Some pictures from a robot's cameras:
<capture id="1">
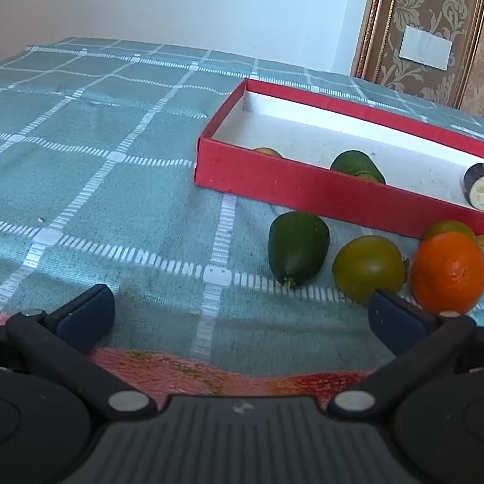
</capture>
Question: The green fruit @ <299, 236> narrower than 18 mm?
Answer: No.

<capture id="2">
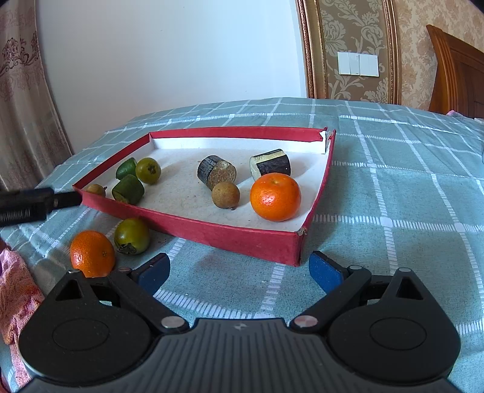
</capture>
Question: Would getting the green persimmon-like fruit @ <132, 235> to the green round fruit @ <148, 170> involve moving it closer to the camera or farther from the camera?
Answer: farther

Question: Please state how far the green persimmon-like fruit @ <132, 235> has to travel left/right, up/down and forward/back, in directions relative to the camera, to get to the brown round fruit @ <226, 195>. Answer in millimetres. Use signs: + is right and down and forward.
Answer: [+80, -35, +34]

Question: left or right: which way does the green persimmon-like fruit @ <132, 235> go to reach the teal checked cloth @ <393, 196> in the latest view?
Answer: right

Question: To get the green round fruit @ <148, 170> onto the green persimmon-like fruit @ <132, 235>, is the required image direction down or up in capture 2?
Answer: down

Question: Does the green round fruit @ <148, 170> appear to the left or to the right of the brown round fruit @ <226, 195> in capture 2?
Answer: left

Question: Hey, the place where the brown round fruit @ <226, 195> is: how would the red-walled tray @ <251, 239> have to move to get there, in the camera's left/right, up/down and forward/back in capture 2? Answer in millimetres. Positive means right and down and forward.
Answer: [-21, -31, +60]

